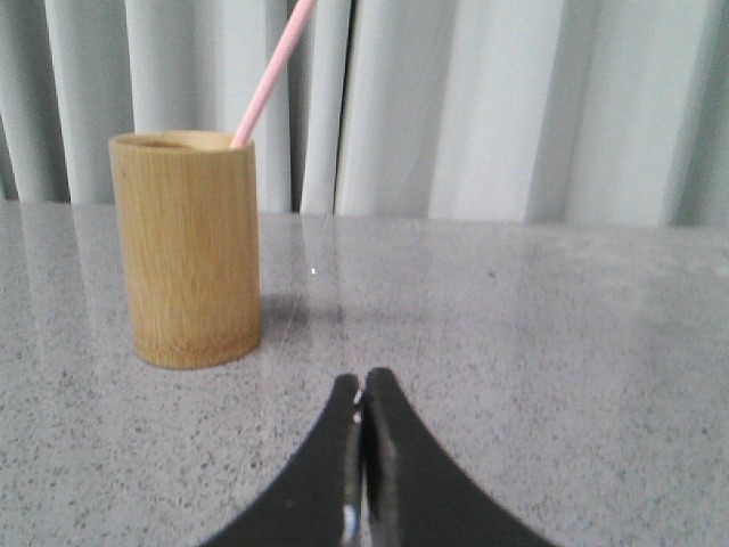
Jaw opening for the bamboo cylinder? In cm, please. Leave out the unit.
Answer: 7.5
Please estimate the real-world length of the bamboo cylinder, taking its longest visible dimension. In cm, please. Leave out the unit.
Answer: 15.0
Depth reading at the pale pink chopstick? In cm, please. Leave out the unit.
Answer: 30.6
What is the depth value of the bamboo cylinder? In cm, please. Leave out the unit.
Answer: 31.0
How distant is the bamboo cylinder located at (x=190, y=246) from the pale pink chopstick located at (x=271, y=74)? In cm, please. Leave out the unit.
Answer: 10.4
